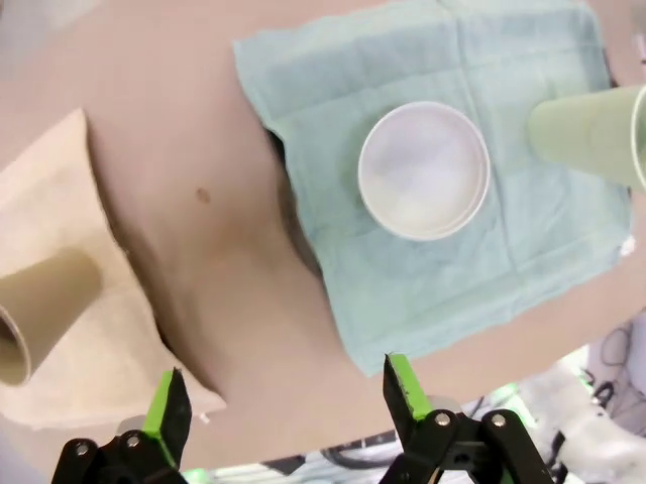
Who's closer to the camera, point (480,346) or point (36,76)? point (36,76)
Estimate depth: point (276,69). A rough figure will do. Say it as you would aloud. eleven inches
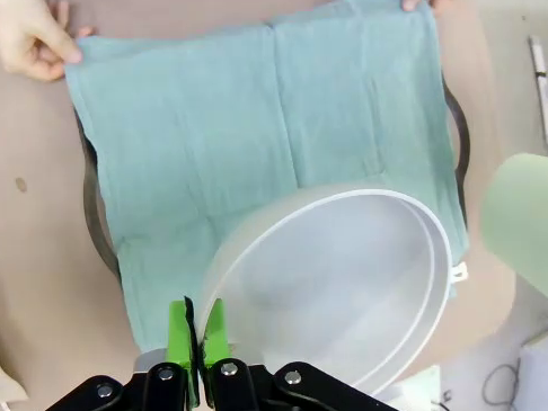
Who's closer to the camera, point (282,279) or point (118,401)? point (118,401)
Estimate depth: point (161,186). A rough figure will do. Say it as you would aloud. fifteen inches
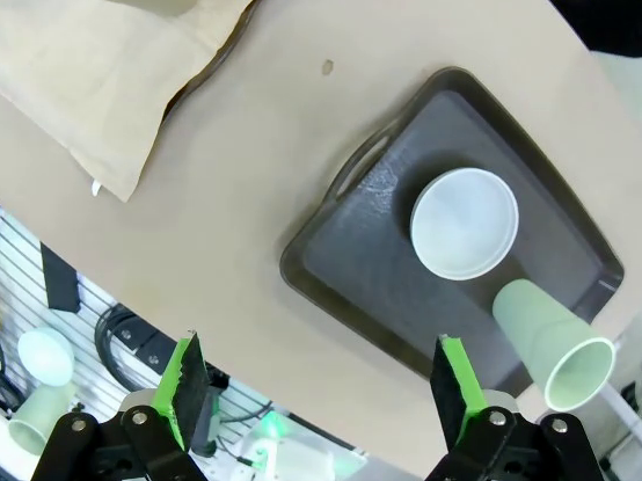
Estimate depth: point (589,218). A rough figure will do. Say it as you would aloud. seventeen inches
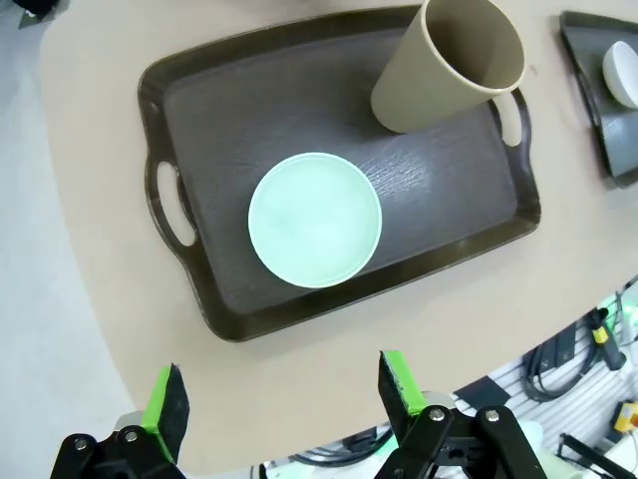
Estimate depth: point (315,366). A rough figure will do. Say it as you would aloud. fifteen inches
